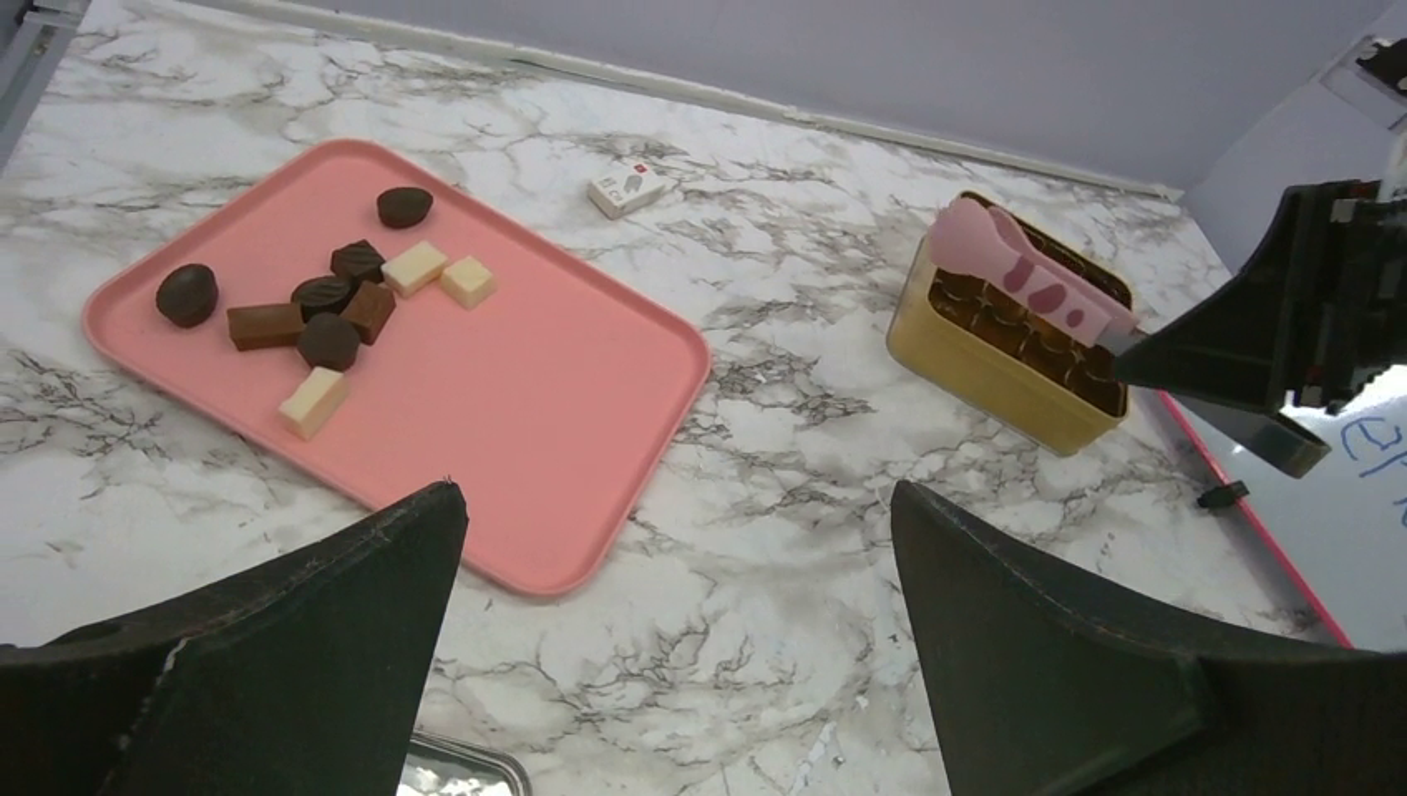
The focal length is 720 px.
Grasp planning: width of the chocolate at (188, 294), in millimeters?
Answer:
34 millimeters
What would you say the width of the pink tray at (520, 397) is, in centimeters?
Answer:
30.8 centimeters
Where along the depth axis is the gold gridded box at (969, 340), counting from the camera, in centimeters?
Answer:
52.9 centimeters
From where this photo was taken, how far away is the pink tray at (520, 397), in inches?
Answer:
17.4 inches
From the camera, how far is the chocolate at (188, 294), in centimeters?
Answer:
38.7 centimeters
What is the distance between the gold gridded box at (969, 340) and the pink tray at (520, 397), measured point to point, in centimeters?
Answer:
32.3 centimeters
